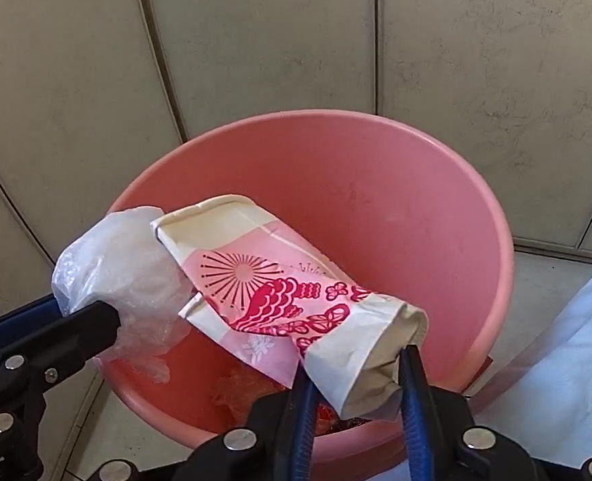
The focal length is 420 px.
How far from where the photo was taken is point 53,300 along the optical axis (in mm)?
148

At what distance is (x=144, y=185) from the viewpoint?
0.250 meters

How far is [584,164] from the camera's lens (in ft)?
1.754

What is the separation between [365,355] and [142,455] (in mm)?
645

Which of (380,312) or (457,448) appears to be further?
(380,312)

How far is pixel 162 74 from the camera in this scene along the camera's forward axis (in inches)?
26.78

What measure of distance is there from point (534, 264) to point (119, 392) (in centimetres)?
78.5

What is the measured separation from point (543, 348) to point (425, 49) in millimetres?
473

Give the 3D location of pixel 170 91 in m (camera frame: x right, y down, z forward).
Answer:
(-0.237, -0.270, 0.712)

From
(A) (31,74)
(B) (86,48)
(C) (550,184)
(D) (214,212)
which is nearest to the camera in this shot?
(D) (214,212)

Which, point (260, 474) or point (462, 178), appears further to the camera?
point (462, 178)

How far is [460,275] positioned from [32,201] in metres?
0.521

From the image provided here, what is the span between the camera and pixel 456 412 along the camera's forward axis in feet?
0.278

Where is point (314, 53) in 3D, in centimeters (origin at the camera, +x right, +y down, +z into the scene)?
(2.1, -27.7, 57.8)

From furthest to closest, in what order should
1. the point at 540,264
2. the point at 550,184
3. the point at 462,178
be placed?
the point at 540,264 > the point at 550,184 > the point at 462,178

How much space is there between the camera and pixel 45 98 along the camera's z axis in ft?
1.521

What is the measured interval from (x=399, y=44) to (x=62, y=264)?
0.522 meters

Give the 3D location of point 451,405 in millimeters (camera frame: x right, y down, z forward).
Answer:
(35, 39, 87)

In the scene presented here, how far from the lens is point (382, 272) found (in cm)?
33.4

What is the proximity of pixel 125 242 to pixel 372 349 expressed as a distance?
4.14 inches

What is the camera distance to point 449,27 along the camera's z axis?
1.557 ft

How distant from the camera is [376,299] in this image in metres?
0.109
